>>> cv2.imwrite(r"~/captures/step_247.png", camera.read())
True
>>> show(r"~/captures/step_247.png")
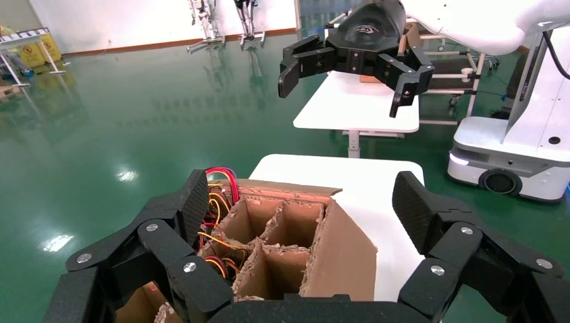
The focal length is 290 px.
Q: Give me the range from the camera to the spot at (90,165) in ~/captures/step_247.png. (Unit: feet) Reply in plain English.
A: 8.8 ft or so.
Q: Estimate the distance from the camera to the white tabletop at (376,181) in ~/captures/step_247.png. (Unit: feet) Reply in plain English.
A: Close to 3.2 ft.
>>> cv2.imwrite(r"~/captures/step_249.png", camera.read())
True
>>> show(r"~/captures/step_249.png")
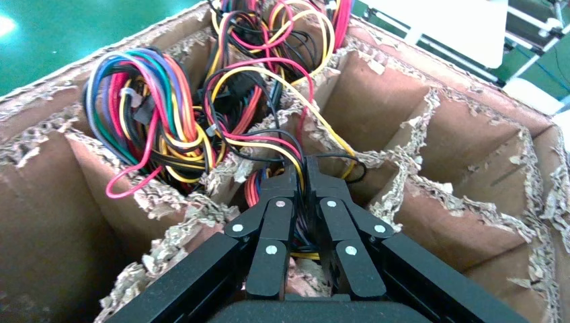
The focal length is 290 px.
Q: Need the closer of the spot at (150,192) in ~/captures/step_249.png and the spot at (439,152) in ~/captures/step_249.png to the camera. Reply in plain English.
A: The spot at (150,192) in ~/captures/step_249.png, it seems.
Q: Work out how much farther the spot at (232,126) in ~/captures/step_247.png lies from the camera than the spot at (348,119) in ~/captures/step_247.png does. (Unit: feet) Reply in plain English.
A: Depth difference is 5.3 ft.
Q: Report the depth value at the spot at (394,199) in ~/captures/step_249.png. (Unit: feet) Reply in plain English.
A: Somewhere near 0.5 ft.
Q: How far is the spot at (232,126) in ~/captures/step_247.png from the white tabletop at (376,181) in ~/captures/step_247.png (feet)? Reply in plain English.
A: I get 7.5 ft.
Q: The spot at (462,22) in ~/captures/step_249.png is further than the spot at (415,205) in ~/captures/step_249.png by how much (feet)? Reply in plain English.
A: by 2.9 ft
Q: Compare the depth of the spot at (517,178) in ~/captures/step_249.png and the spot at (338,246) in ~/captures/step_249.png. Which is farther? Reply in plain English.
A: The spot at (517,178) in ~/captures/step_249.png is deeper.
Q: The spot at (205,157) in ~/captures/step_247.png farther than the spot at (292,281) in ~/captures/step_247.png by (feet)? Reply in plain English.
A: Roughly 6.9 ft farther from the camera.
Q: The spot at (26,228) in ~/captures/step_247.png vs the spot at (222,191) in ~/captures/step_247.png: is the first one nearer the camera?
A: No
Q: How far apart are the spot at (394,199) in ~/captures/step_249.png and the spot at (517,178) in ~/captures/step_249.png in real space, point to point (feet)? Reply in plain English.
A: Straight line: 0.4 ft.
